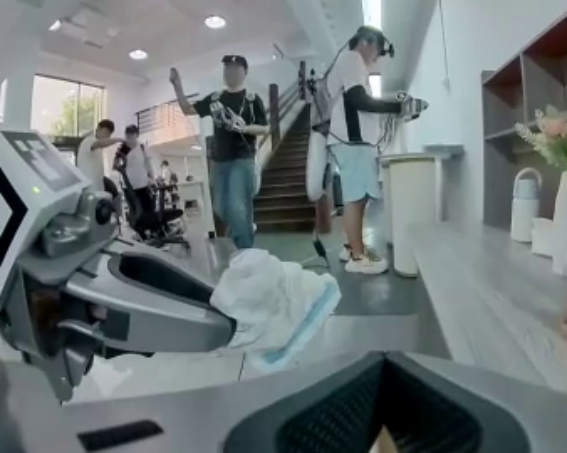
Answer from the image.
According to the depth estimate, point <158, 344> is 14 cm from the camera.
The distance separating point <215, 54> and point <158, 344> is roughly 644 cm.
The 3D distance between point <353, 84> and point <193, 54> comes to 564 cm.
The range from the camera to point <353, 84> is 130 cm.
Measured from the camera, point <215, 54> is 518 cm away.
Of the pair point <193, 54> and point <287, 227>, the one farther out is point <193, 54>.
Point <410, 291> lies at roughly 122 cm from the camera.
